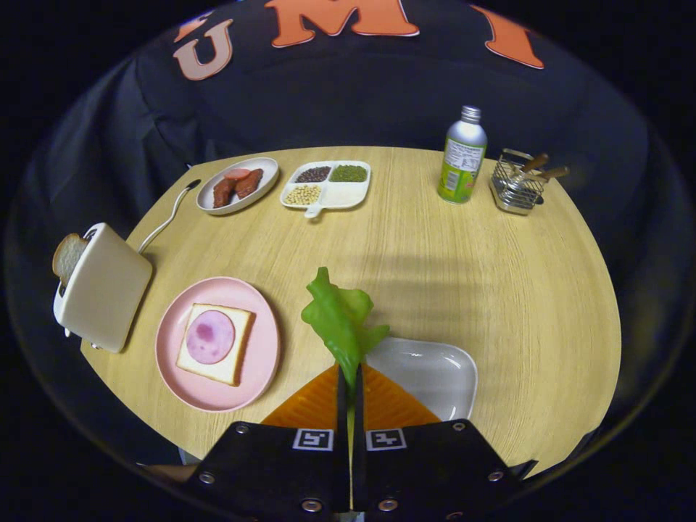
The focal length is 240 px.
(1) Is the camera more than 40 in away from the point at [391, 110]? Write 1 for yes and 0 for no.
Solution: 0
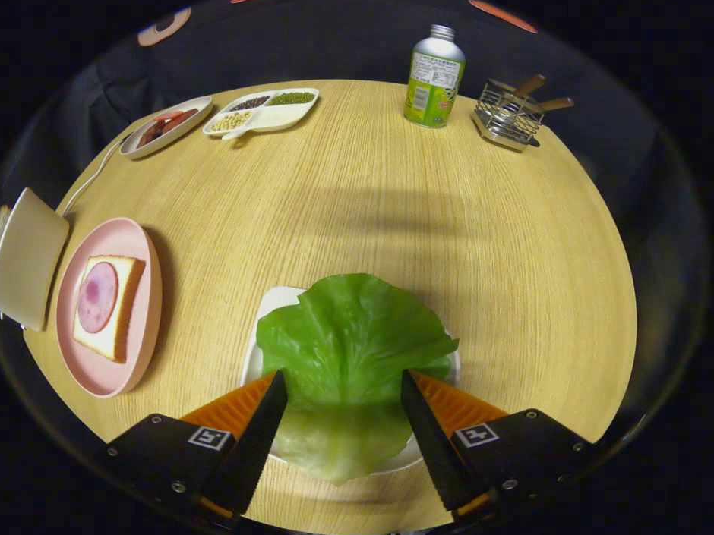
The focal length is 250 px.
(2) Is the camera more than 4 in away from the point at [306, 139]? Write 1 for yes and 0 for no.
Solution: 1
